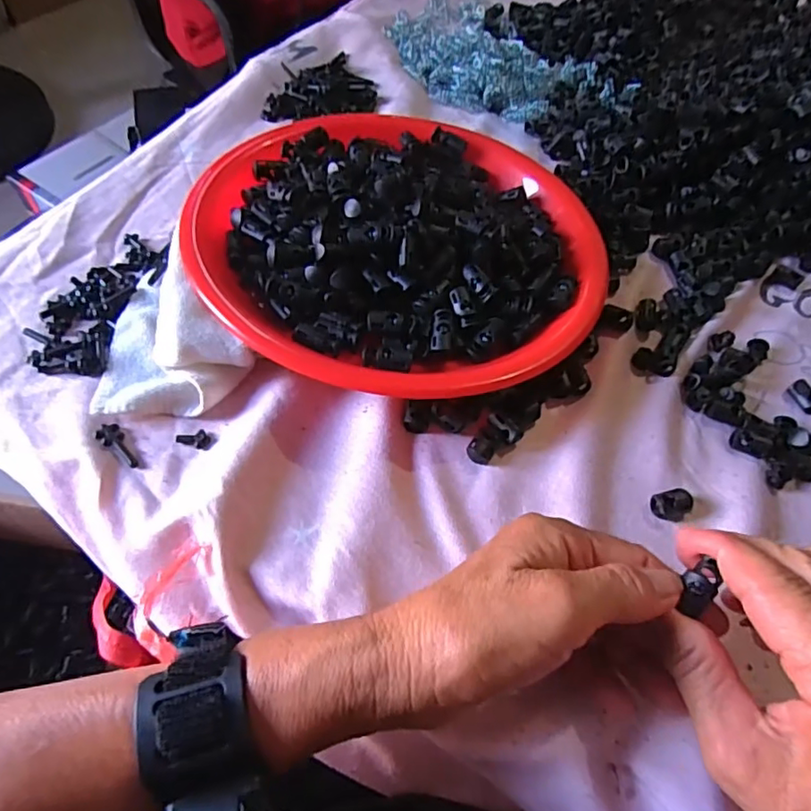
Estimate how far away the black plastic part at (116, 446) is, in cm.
29.2
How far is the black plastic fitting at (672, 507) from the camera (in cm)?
30.4
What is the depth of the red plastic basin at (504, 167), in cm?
35.7
